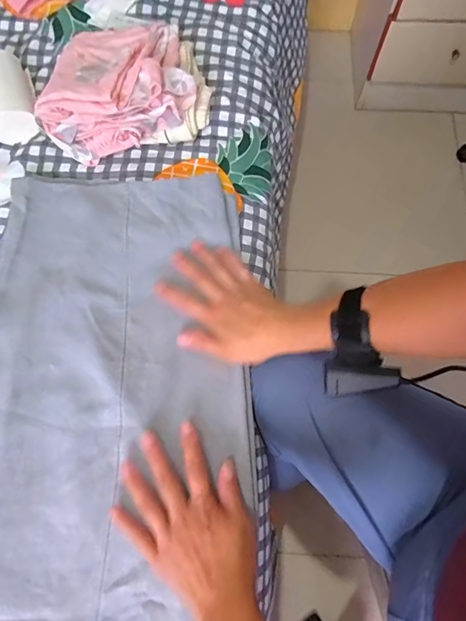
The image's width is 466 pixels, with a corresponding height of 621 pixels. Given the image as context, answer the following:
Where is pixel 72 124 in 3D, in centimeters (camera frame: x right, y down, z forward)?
(-20.1, -23.3, 49.2)

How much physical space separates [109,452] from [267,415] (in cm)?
17.1

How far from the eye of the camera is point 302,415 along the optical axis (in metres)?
0.417

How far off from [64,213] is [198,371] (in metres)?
0.254

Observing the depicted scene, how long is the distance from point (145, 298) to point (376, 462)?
30.8cm

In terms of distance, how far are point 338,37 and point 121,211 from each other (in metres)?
1.040

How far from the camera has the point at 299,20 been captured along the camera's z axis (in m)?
0.738

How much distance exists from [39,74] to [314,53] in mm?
861

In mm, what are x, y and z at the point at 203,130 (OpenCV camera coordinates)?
(-40, -246, 538)

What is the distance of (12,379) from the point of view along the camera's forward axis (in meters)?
0.413

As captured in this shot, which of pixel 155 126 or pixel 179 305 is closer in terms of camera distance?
pixel 179 305

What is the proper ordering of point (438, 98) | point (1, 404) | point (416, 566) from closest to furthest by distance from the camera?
1. point (416, 566)
2. point (1, 404)
3. point (438, 98)

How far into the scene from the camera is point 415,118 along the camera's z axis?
3.530 feet

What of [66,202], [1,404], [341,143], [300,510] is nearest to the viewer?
[1,404]

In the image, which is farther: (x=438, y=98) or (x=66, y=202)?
(x=438, y=98)

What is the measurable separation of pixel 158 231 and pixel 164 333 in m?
0.125

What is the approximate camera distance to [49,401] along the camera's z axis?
1.359 ft

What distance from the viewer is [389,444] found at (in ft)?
1.336

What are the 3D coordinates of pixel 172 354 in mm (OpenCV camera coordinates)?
(-67, 49, 438)

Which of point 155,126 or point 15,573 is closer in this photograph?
point 15,573

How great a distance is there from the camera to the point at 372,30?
1.072m

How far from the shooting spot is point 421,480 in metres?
0.399

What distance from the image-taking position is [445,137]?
109.7cm
